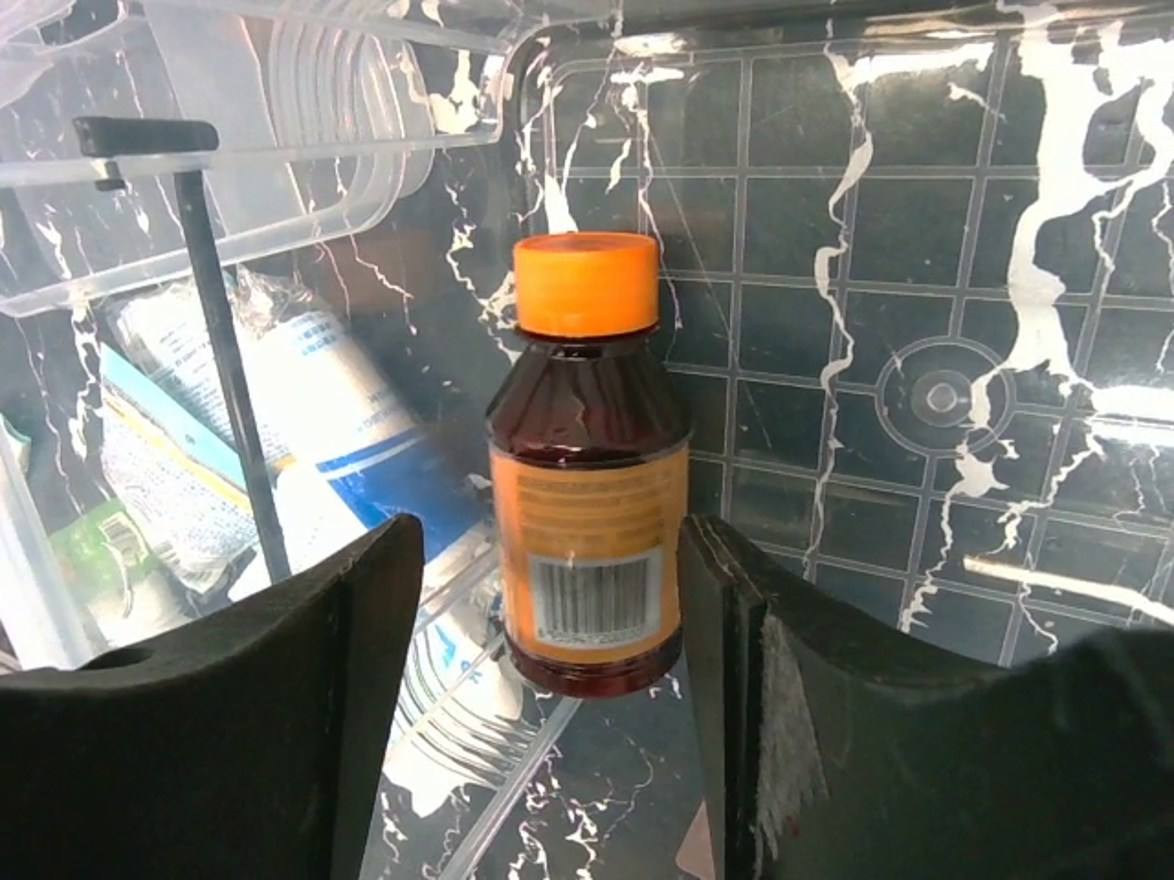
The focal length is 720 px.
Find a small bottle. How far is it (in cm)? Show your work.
Location: (589, 417)
Endpoints: (492, 464), (686, 464)
Span in the image = 686 − 492 = 194 px
True span ≈ 4.0 cm
Distance from the camera = focal length × true span ÷ span in the image = 720 × 4.0 ÷ 194 = 14.8 cm
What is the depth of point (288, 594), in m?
0.096
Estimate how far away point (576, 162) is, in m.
0.163
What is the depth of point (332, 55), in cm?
18.2
